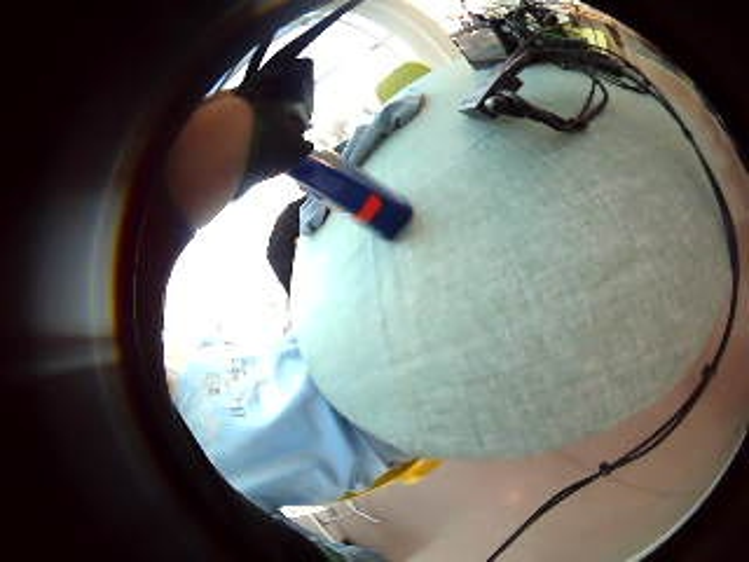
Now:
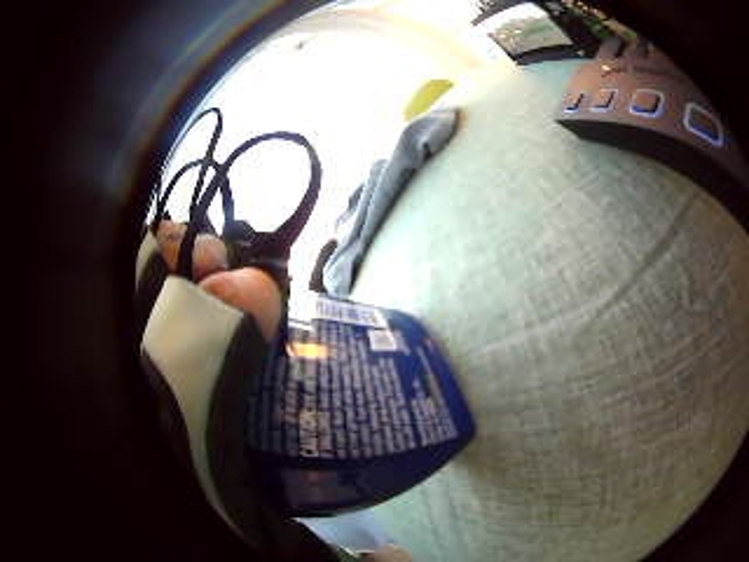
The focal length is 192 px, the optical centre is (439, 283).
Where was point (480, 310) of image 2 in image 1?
[416, 179]
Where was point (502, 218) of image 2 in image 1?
[429, 149]
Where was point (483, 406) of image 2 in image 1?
[415, 207]
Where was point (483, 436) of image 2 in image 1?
[415, 219]
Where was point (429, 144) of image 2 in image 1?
[399, 118]
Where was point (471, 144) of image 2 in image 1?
[425, 121]
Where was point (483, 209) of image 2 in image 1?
[423, 148]
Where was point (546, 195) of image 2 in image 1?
[447, 139]
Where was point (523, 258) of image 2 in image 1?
[434, 159]
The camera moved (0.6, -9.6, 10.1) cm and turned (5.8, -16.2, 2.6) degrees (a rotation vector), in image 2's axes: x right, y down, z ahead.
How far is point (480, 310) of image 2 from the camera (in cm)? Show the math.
Match in image 1: (416, 179)
Lens distortion: too large to triangulate
Depth ≈ 7.9 cm
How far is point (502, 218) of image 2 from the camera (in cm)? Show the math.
Match in image 1: (429, 149)
Lens distortion: too large to triangulate
Depth ≈ 8.2 cm
